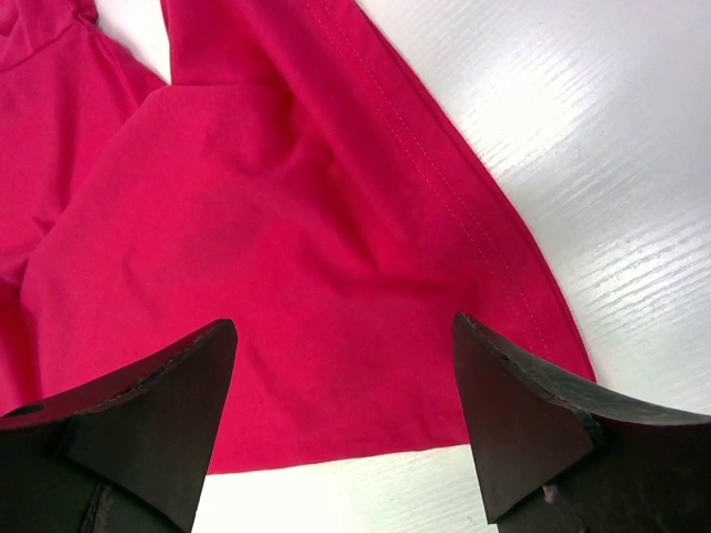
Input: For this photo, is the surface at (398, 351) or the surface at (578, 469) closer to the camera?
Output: The surface at (578, 469) is closer.
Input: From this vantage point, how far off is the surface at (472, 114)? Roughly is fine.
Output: Around 206 millimeters.
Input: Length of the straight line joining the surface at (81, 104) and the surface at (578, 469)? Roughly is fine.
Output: It comes to 332 millimeters.
